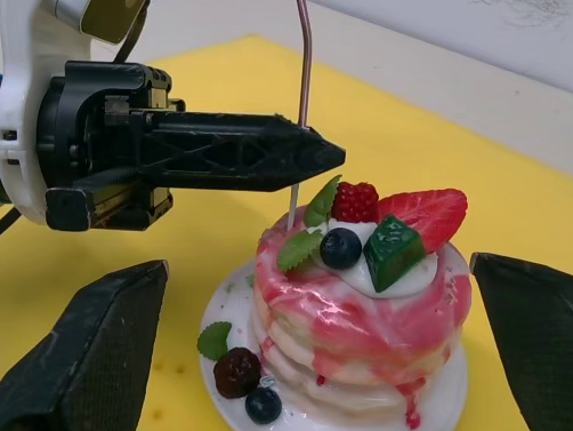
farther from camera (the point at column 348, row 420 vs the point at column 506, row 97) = The point at column 506, row 97.
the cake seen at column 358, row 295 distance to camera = 15.3 centimetres.
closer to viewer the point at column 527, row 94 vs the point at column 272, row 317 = The point at column 272, row 317.
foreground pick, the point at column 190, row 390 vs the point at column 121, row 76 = The point at column 121, row 76.
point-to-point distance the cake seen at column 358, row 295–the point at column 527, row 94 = 48.3 centimetres.
